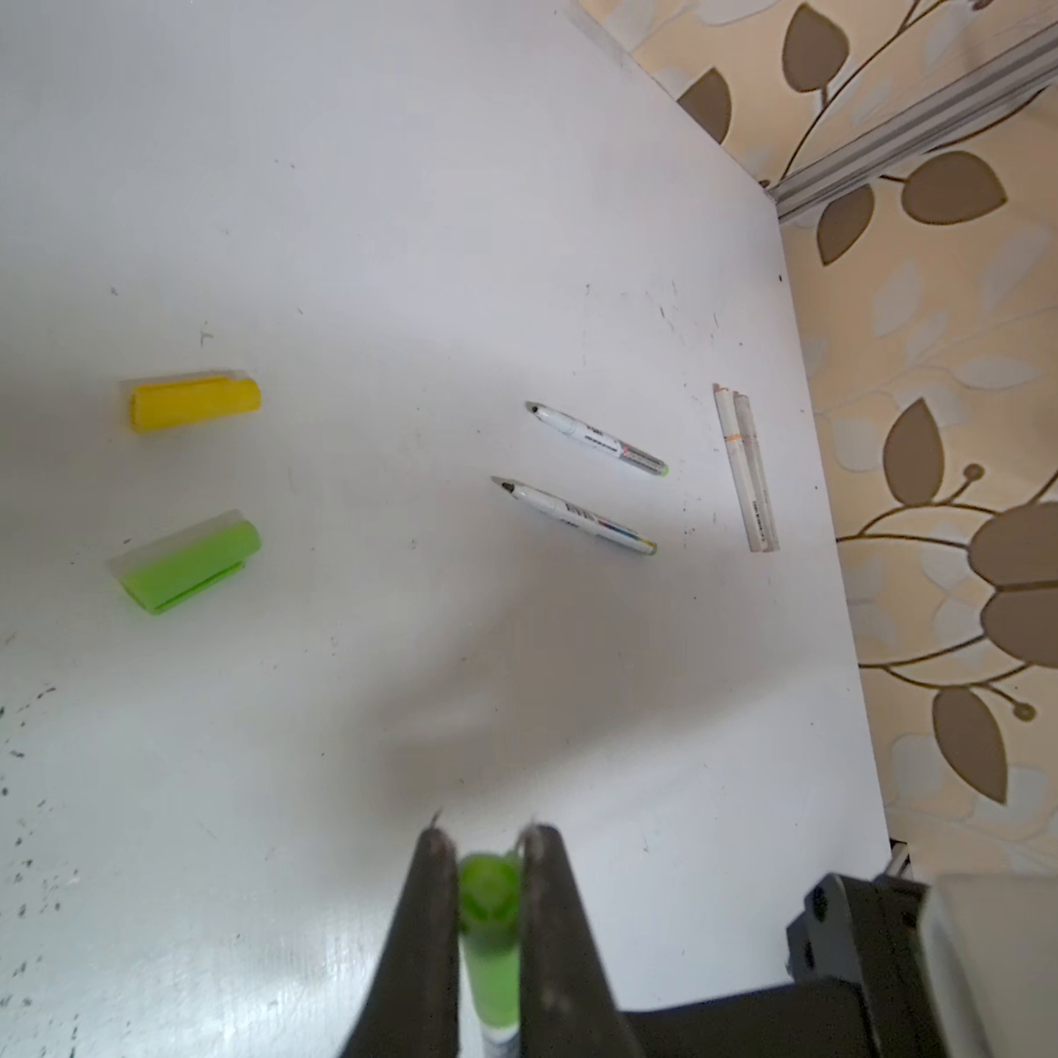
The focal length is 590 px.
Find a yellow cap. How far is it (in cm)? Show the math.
Pixel: (201, 398)
Edge pixels: (131, 410), (260, 394)
Span in the image = √((260 - 131)² + (410 - 394)²) = 130 px
True span ≈ 4.1 cm
Depth = focal length × true span / span in the image = 590 × 4.1 / 130 = 18.6 cm
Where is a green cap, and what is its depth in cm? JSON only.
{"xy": [488, 875], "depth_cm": 9.6}
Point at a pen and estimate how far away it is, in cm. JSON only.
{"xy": [565, 424], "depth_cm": 34.0}
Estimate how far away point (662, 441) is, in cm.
42.5
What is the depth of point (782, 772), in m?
0.470
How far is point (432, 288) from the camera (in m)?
0.291
